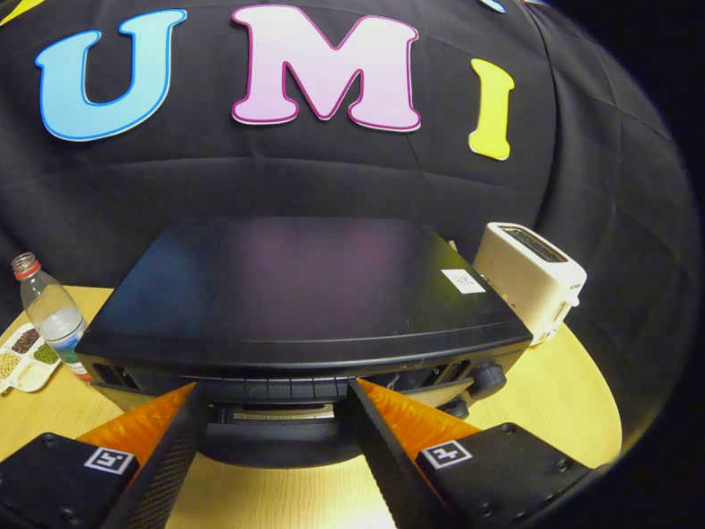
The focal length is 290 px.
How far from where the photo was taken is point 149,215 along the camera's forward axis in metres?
0.45

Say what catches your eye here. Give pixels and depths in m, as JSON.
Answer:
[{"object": "toaster oven", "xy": [307, 312], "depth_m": 0.182}]

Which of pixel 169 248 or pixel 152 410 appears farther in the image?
pixel 169 248

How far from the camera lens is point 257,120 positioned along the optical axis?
16.75 inches

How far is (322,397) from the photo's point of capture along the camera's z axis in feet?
0.45

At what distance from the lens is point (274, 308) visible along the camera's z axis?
0.18 m

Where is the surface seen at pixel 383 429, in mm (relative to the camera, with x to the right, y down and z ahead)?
(16, 73, 99)

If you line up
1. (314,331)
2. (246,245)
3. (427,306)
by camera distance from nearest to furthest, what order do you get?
(314,331)
(427,306)
(246,245)

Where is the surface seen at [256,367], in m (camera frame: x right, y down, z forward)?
(-0.047, 0.062, 0.137)

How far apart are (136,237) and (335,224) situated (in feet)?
1.38

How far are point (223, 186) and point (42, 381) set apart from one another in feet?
1.57

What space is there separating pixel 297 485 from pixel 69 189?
0.66 metres

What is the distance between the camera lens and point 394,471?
7.6 centimetres

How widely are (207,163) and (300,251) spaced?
0.33m

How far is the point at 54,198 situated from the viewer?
1.111 ft

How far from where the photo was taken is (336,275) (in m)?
0.23

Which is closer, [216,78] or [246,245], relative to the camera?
[246,245]

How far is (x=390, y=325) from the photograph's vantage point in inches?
7.17
